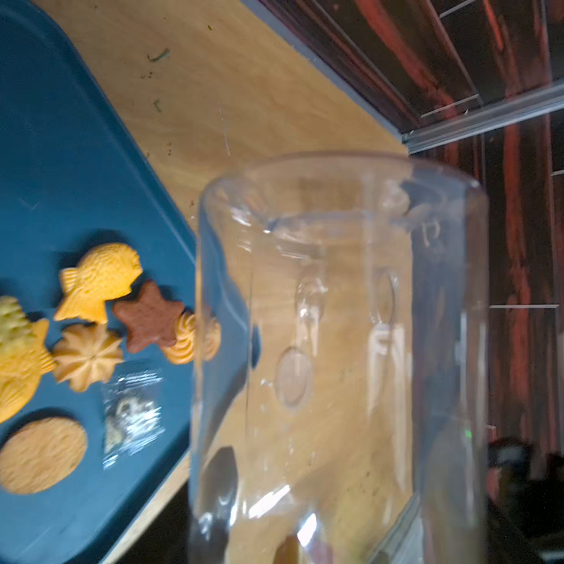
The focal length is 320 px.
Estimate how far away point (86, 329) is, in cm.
21.7
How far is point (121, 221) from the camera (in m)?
0.244
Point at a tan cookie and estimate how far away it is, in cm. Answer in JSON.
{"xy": [42, 453], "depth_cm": 19.7}
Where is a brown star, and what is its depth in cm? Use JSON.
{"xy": [149, 316], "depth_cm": 23.9}
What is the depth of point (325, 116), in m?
0.466
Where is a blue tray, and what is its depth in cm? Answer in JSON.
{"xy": [8, 175], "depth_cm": 19.5}
